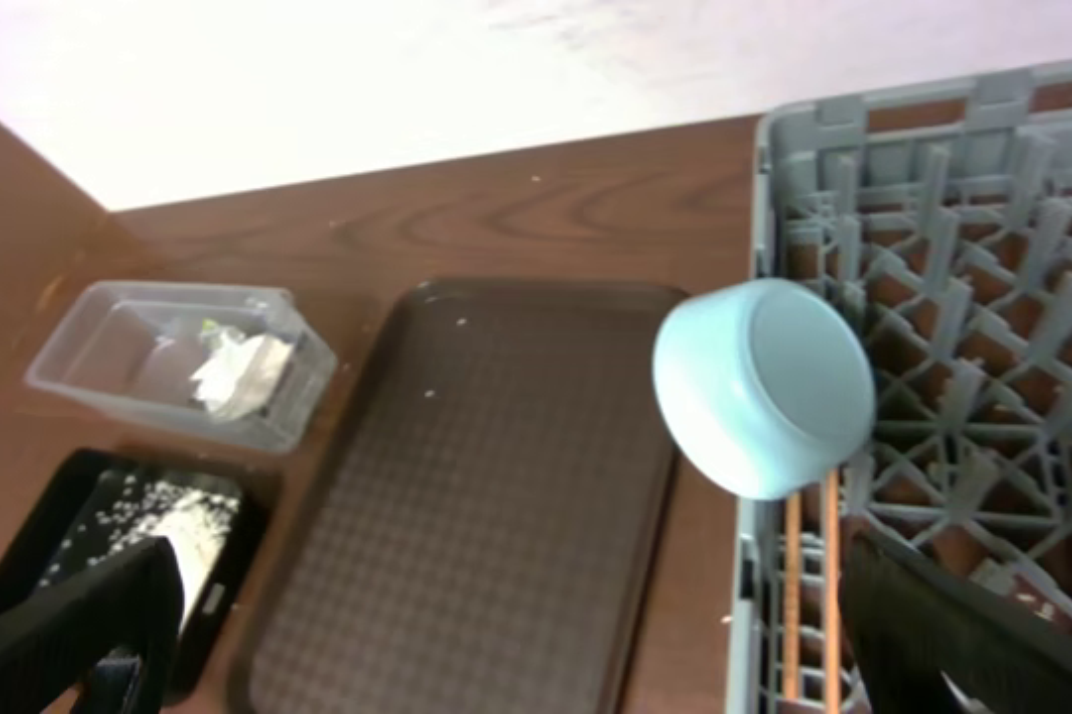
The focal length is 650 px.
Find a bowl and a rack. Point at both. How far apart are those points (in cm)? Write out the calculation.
Bowl: at (765, 383), depth ~ 29.8 cm
Rack: at (997, 237), depth ~ 44.1 cm
Gap across the image ~ 23.7 cm
Depth gap = 44.1 - 29.8 = 14.3 cm
Total distance = sqrt(gap across the image**2 + depth gap**2) = sqrt(23.7**2 + 14.3**2) = 27.7 cm
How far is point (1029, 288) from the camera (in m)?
0.41
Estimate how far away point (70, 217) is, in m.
0.98
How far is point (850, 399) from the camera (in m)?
0.32
